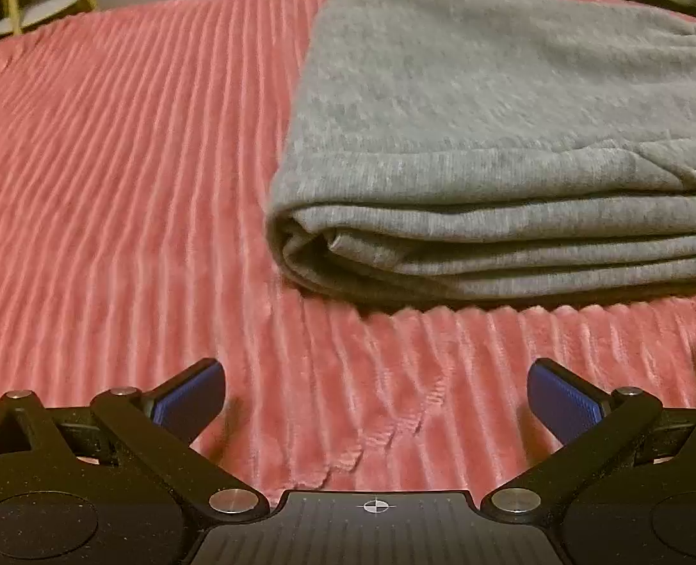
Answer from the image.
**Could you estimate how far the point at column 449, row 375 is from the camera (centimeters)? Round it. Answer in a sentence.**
The point at column 449, row 375 appears at a camera distance of 17 cm.

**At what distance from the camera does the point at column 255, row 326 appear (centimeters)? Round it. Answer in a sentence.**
The point at column 255, row 326 sits 19 cm from the camera.

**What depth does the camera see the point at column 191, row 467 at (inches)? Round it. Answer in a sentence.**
In this image, the depth of the point at column 191, row 467 is roughly 3 in.

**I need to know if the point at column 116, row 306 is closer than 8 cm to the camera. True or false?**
False

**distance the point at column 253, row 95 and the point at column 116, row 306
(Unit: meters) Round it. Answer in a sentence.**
The direct distance between the point at column 253, row 95 and the point at column 116, row 306 works out to 0.17 m.

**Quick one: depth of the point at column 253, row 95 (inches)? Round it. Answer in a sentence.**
The camera is separated from the point at column 253, row 95 by 12 in.

